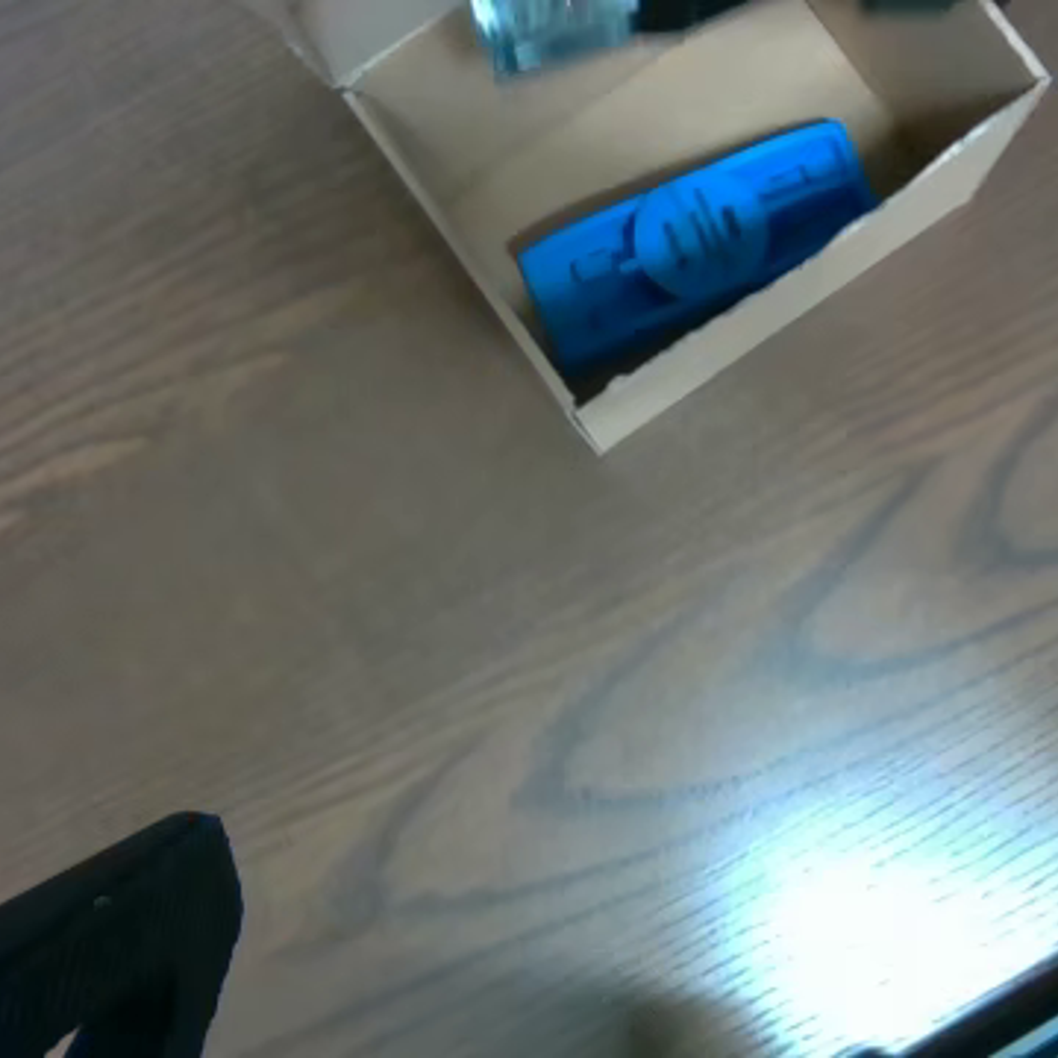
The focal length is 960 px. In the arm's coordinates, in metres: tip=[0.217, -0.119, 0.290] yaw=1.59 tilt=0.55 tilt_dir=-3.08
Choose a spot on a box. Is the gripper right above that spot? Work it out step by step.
Box: pixel (518, 148)
Spot straight below the gripper: (678, 679)
Gap right in the image ≈ -0.072 m
Gap up in the image ≈ 0.227 m
Image right, in the arm's axes = (cos(yaw), sin(yaw)) = (cos(1.59), sin(1.59)) = (-0.019, 1.000)
Image up, in the arm's axes = (-sin(yaw), cos(yaw)) = (-1.000, -0.019)
Move = gap right * image right + gap up * image up = -0.072 * (-0.019, 1.000) + 0.227 * (-1.000, -0.019) = (-0.226, -0.076) m
Goal = tip + move = (0.217, -0.119) + (-0.226, -0.076) = (-0.009, -0.195) m
Distance to move = sqrt((-0.226)^2 + (-0.076)^2) = 0.238 m
Lined up (within 0.02 m)? 0.238 >= 0.02, so no
